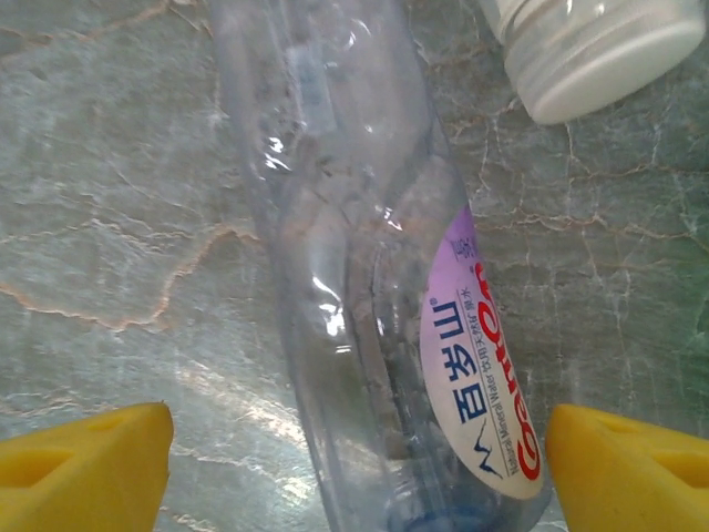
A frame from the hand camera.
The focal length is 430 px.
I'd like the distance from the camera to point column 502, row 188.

The camera depth at point column 502, row 188 is 13.5 cm.

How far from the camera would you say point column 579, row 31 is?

In camera coordinates, point column 579, row 31 has a depth of 9.3 cm.

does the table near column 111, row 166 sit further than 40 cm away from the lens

No.

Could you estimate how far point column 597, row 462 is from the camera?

In camera coordinates, point column 597, row 462 has a depth of 7.6 cm.

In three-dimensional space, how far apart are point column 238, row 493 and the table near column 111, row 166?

Point column 238, row 493 and the table near column 111, row 166 sit about 12.9 cm from each other.

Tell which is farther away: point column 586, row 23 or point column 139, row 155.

Of point column 586, row 23 and point column 139, row 155, the one sitting further away is point column 139, row 155.

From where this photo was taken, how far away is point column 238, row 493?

In camera coordinates, point column 238, row 493 has a depth of 14.7 cm.

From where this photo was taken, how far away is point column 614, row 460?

The image puts point column 614, row 460 at a depth of 7.1 cm.

